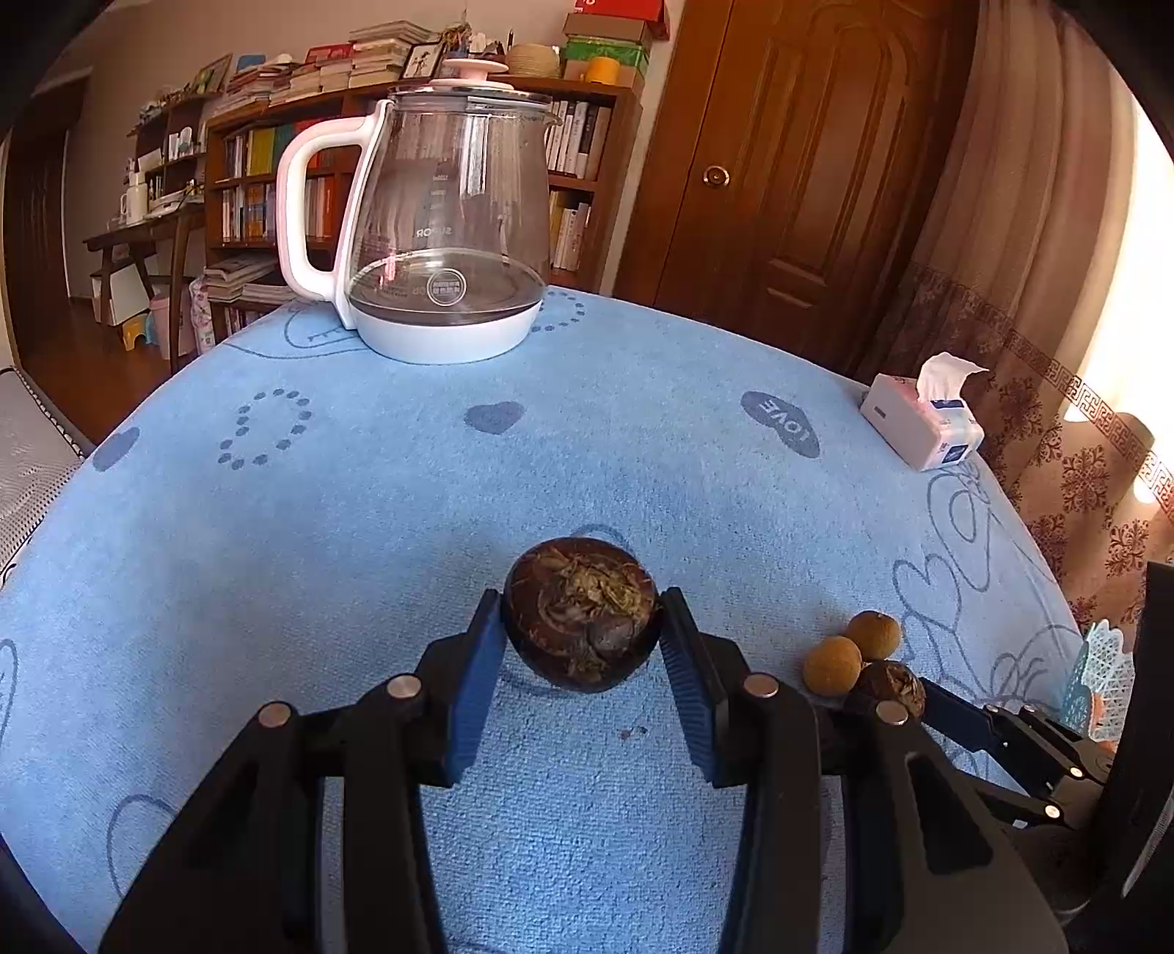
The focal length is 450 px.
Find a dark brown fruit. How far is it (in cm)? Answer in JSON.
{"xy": [580, 601], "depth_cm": 10.6}
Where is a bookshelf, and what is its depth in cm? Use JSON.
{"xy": [621, 100], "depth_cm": 75.4}
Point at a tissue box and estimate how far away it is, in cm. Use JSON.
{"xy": [931, 435], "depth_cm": 29.9}
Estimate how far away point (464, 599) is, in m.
0.163
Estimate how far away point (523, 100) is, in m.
0.198
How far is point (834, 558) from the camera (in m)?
0.218
